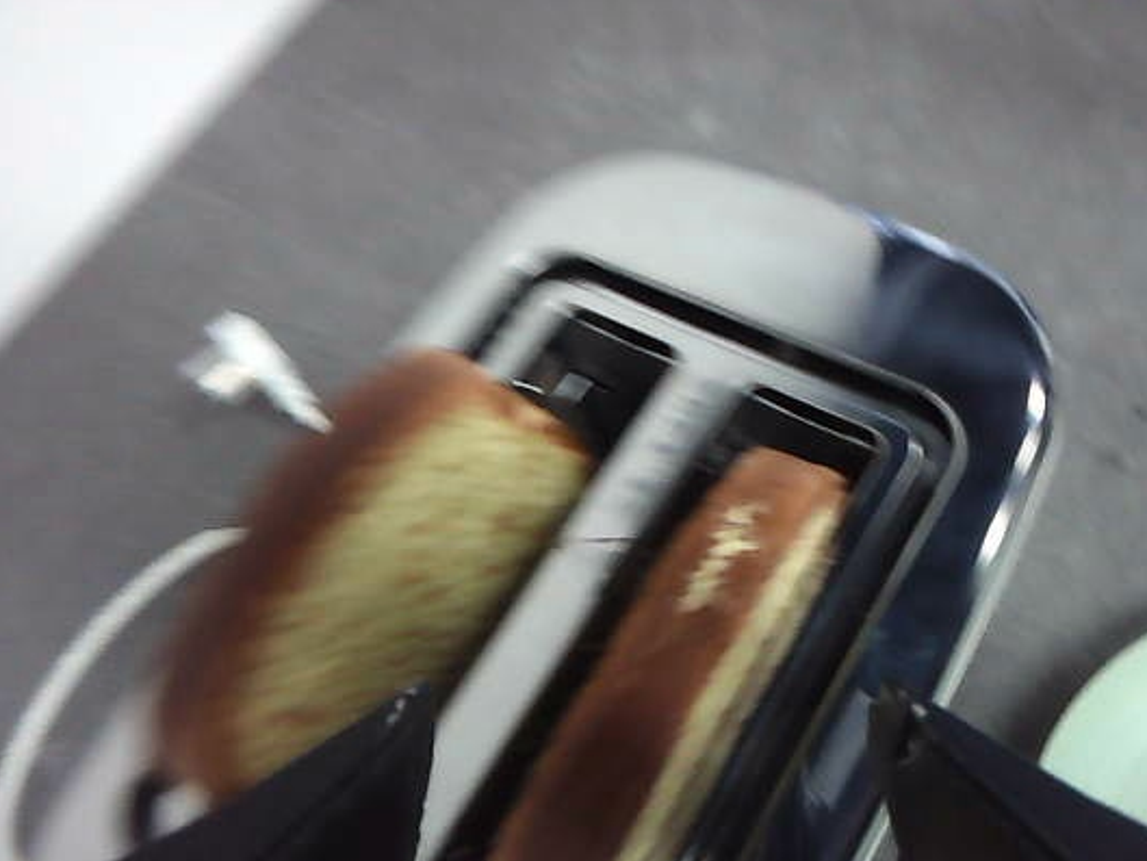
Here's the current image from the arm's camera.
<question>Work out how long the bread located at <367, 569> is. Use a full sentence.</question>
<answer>Based on the photo, the length of the bread located at <367, 569> is estimated at 10.5 centimetres.</answer>
